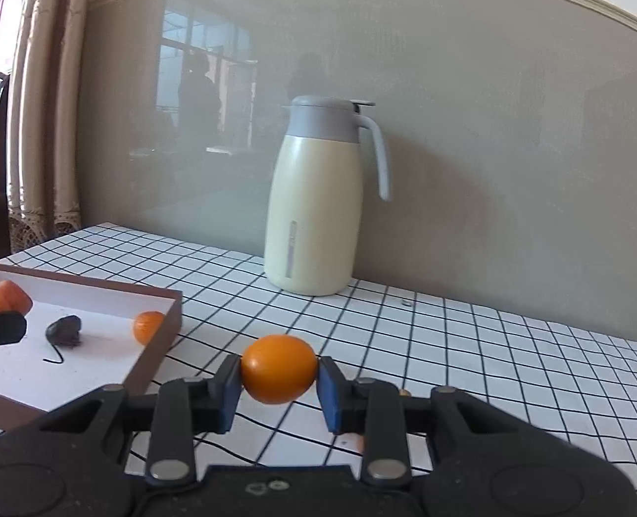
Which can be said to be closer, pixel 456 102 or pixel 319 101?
pixel 319 101

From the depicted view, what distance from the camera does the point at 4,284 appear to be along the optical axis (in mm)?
163

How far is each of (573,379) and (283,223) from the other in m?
0.45

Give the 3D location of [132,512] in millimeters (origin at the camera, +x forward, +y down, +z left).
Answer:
(40, 38, 27)

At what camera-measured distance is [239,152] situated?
63.8 centimetres

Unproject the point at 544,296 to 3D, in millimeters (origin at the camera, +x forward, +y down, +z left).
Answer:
(548, 59, -392)

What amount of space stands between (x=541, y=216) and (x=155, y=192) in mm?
731

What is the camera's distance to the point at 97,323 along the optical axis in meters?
0.37

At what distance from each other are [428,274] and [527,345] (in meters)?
0.21

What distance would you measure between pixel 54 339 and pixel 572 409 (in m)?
0.58

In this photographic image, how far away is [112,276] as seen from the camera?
19.60 inches

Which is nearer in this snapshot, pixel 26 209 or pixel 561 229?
pixel 561 229

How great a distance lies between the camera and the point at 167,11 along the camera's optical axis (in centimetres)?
59.5

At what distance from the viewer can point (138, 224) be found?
746 millimetres

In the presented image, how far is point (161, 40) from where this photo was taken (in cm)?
61.7

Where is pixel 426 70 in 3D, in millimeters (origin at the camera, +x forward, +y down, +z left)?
(514, -297, -176)

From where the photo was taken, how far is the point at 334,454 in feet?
0.86

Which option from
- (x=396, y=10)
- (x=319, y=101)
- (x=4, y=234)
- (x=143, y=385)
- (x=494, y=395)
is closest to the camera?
(x=143, y=385)

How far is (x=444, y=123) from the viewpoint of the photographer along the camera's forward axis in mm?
531

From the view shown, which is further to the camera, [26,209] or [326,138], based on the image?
[26,209]

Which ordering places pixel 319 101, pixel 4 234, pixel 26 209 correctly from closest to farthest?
pixel 319 101
pixel 26 209
pixel 4 234

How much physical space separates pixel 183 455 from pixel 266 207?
0.61m

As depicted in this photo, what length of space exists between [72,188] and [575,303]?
3.490 feet
